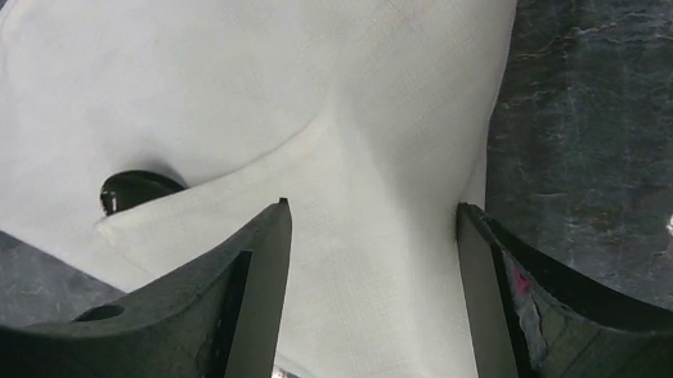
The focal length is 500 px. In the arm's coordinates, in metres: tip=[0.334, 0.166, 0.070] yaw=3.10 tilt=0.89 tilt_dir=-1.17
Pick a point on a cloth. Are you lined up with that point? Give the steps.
Cloth: pixel (258, 19)
Spot straight below the gripper: (418, 197)
Offset right in the picture ~ -0.087 m
Offset up in the picture ~ 0.070 m
Picture right, in the arm's axes = (cos(yaw), sin(yaw)) = (cos(3.10), sin(3.10)) = (-0.999, 0.042)
Picture up, in the arm's axes = (-sin(yaw), cos(yaw)) = (-0.042, -0.999)
Move = offset right * picture right + offset up * picture up = -0.087 * (-0.999, 0.042) + 0.070 * (-0.042, -0.999) = (0.084, -0.074) m
Goal = tip + move = (0.334, 0.166) + (0.084, -0.074) = (0.418, 0.092) m
Distance to move = sqrt(0.084**2 + (-0.074)**2) = 0.112 m
Lined up (within 0.02 m)? 0.112 >= 0.02, so no
